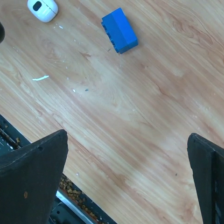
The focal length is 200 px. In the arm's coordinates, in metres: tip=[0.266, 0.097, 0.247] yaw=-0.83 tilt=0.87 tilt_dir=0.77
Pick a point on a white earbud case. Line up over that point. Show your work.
White earbud case: pixel (42, 8)
Where the gripper would land: (137, 119)
Offset right in the image: about -0.171 m
Offset up in the image: about 0.204 m
Image right, in the arm's axes = (cos(yaw), sin(yaw)) = (cos(-0.83), sin(-0.83)) = (0.675, -0.738)
Image up, in the arm's axes = (-sin(yaw), cos(yaw)) = (0.738, 0.675)
Move = offset right * image right + offset up * image up = -0.171 * (0.675, -0.738) + 0.204 * (0.738, 0.675) = (0.035, 0.264) m
New position = tip + move = (0.266, 0.097) + (0.035, 0.264) = (0.301, 0.361) m
Distance to move = sqrt(0.035^2 + 0.264^2) = 0.266 m
Lined up before moving (within 0.02 m)? 0.266 >= 0.02, so no
